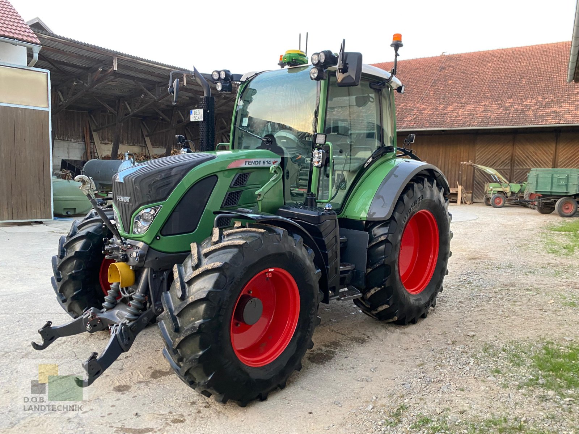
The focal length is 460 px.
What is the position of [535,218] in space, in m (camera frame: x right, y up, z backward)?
(7.15, -0.05, -13.25)

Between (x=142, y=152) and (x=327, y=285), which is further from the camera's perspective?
(x=142, y=152)

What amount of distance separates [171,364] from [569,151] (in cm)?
1831

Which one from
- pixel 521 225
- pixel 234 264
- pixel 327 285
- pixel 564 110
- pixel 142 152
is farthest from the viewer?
pixel 142 152

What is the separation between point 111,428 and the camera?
8.29 feet

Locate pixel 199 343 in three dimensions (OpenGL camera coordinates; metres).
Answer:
(-0.50, -0.70, -2.52)

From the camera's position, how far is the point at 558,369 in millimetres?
3242

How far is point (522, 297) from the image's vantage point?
5137 millimetres

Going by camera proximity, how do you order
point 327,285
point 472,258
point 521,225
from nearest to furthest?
point 327,285, point 472,258, point 521,225

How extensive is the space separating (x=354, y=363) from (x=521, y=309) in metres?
2.28

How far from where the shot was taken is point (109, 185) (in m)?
14.8

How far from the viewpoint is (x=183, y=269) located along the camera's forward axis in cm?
273

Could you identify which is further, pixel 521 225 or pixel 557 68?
pixel 557 68

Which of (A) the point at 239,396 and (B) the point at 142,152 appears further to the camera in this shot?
(B) the point at 142,152

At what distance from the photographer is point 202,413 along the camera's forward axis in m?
2.69

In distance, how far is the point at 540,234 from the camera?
1012cm

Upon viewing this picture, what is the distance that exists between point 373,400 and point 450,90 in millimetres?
18942

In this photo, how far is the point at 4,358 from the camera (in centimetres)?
336

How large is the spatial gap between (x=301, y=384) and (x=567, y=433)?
1.55 metres

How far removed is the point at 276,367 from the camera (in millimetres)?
2918

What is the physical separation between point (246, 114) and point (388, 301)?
2.09m

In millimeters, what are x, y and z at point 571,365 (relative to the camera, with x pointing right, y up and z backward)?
(2033, -1070, -3279)

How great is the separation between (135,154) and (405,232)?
60.7 ft
